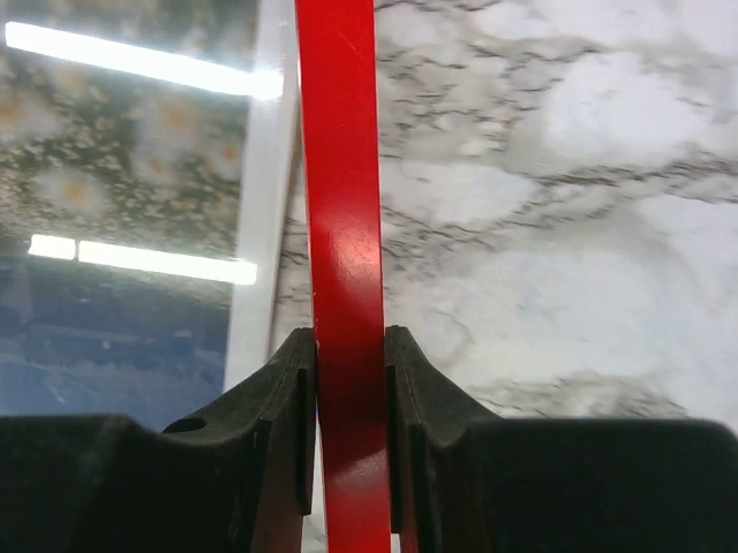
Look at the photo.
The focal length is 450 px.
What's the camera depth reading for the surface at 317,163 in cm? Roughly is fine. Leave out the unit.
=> 12
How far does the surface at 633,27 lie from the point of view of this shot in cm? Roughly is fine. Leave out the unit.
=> 17
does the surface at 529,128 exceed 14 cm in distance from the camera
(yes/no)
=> yes
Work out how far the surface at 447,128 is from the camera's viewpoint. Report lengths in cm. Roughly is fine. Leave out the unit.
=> 18
